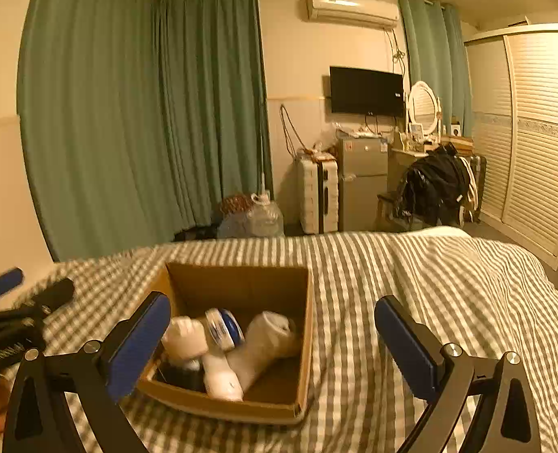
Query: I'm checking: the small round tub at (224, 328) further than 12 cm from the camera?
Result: yes
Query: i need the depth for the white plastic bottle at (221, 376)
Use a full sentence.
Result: The white plastic bottle at (221, 376) sits 25 cm from the camera.
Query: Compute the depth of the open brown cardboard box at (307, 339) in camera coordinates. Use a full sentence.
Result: In this image, the depth of the open brown cardboard box at (307, 339) is roughly 23 cm.
